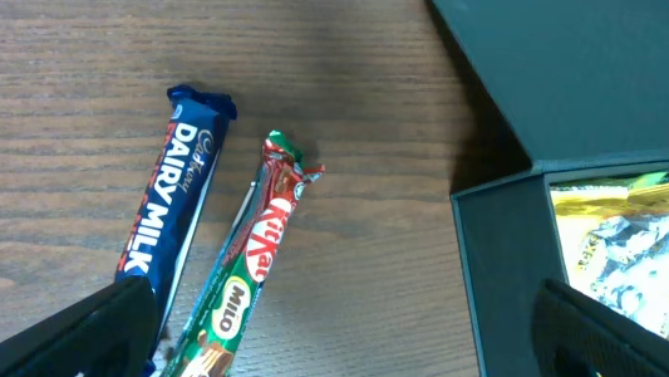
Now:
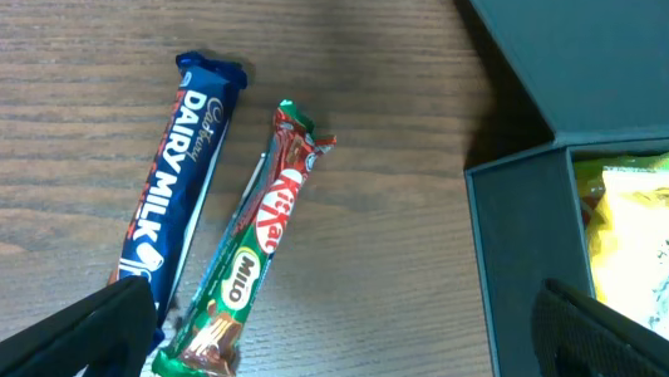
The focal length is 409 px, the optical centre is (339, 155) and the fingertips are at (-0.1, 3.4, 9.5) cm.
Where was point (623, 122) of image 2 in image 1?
[597, 149]
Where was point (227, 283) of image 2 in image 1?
[218, 313]
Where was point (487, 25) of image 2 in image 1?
[468, 56]
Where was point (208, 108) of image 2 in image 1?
[199, 140]
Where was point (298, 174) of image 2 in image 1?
[286, 203]
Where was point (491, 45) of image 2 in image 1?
[472, 74]
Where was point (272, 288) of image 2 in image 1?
[263, 316]
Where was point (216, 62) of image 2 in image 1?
[206, 94]
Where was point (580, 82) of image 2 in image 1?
[556, 110]
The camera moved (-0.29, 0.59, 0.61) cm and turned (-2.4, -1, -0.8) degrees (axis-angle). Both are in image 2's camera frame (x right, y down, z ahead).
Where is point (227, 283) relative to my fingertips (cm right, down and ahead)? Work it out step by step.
Same point in image 1: (218, 313)
Lens distortion: small
Corrected for the turn = (218, 313) rotated by (2.4, 1, 0.8) degrees = (225, 291)
Parallax in y = 291 - 283 = 8 px, too small to triangulate
Estimated depth ≈ 18.4 cm
Right of the camera = (x - centre x) · depth / focal length = (227 - 339) · 18.4 / 409 = -5.0 cm
Down from the camera = (y - centre y) · depth / focal length = (283 - 155) · 18.4 / 409 = 5.8 cm
Offset = (right, down, depth) - fingertips = (-5.0, 5.8, 18.4) - (-0.1, 3.4, 9.5) = (-4.9, 2.4, 8.9) cm
Would closing now pinch that exact spot? no
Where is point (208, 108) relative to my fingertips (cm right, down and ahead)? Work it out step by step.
Same point in image 1: (199, 140)
Lens distortion: small
Corrected for the turn = (199, 140) rotated by (2.4, 1, 0.8) degrees = (207, 121)
Parallax in y = 121 - 108 = 13 px
Pixels from centre = 121 - 155 = -34 px
Depth = (focal length · move down - pixels from centre · move ahead) / parallax = (409 · 0.59 - (-34) · 0.61) / 13 = (241.31 - (-20.74)) / 13 = 262.05 / 13 = 20.2 cm
Right of the camera = (x - centre x) · depth / focal length = (208 - 339) · 20.2 / 409 = -6.5 cm
Down from the camera = (y - centre y) · depth / focal length = (108 - 155) · 20.2 / 409 = -2.3 cm
Offset = (right, down, depth) - fingertips = (-6.5, -2.3, 20.2) - (-0.1, 3.4, 9.5) = (-6.4, -5.7, 10.7) cm
Would closing now pinch that exact spot? no
